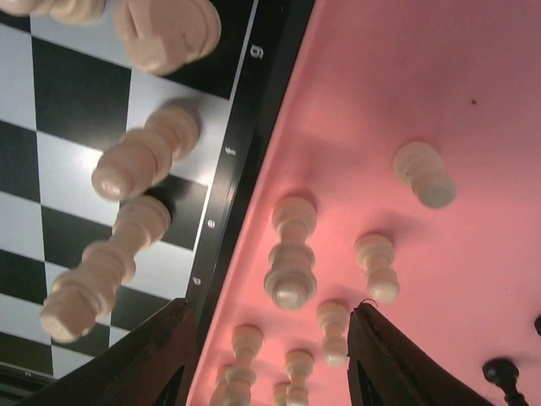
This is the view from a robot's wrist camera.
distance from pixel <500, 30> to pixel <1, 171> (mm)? 179 millimeters
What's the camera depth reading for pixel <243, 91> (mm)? 102 millimeters
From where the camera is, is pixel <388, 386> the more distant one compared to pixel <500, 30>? nope
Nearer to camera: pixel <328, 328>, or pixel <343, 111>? pixel <343, 111>
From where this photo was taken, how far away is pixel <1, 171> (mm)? 125 millimeters
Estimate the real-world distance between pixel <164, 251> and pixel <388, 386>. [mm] 100 millimeters
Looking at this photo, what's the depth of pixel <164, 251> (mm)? 137 millimeters
